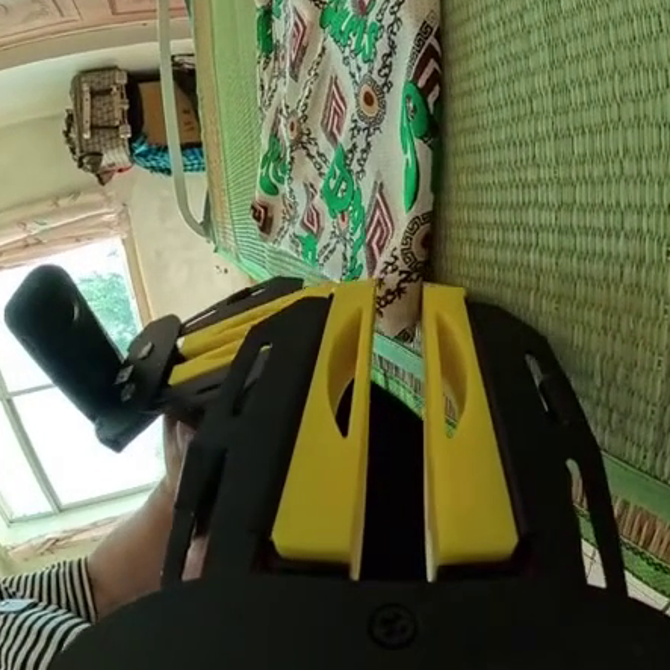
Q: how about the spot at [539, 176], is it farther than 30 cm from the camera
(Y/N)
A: N.
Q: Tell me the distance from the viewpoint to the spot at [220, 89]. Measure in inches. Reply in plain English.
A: The camera is separated from the spot at [220, 89] by 26.1 in.
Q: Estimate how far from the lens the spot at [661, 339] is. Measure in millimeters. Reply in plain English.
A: The z-distance from the camera to the spot at [661, 339] is 86 mm.
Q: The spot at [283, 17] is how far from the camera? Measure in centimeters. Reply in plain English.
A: The spot at [283, 17] sits 26.8 cm from the camera.
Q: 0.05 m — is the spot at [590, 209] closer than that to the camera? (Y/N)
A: N.
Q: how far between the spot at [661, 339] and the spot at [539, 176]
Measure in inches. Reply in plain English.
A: The Euclidean distance from the spot at [661, 339] to the spot at [539, 176] measures 2.4 in.
